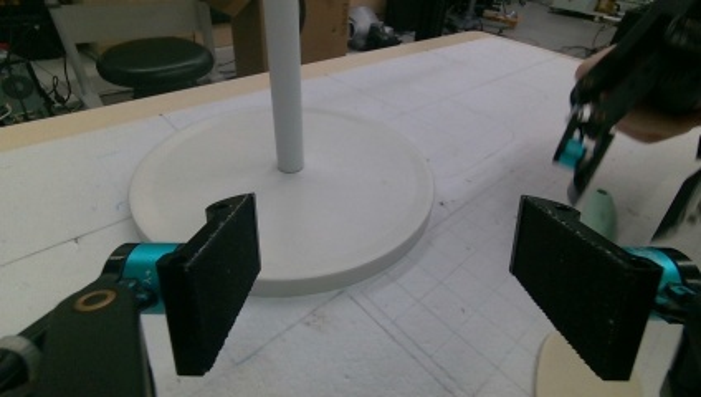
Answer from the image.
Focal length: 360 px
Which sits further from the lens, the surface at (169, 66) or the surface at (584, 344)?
the surface at (169, 66)
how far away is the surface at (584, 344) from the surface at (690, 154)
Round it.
about 42 cm
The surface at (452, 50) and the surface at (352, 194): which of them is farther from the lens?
the surface at (452, 50)
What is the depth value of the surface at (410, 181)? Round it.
about 26 cm
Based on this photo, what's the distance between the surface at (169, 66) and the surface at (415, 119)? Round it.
about 91 cm
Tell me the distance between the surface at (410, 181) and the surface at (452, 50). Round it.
about 48 cm
